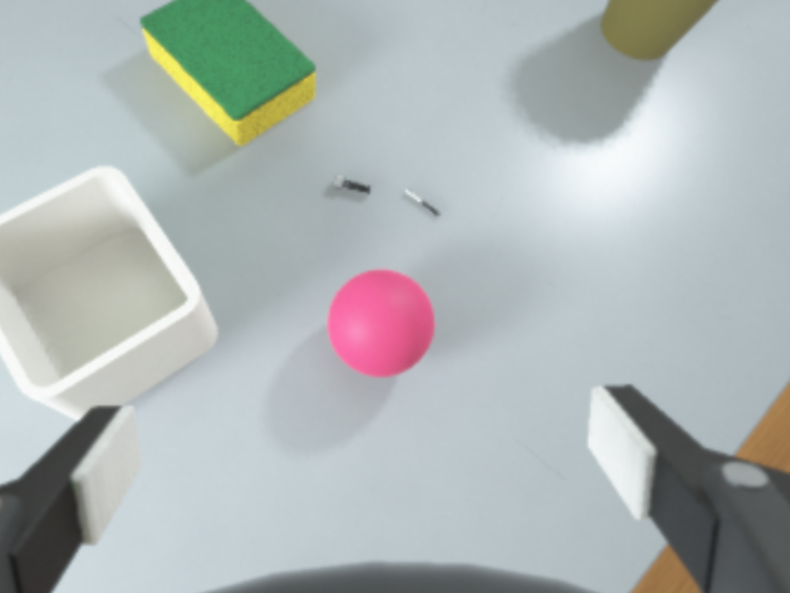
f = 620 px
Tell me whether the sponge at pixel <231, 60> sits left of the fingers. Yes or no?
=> Yes
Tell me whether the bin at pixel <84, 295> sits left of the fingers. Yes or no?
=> Yes
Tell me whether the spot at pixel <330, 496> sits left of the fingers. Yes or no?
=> Yes
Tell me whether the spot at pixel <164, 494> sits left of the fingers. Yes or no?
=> Yes
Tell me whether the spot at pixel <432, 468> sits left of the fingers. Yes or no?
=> No
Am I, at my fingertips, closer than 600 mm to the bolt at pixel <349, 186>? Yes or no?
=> Yes
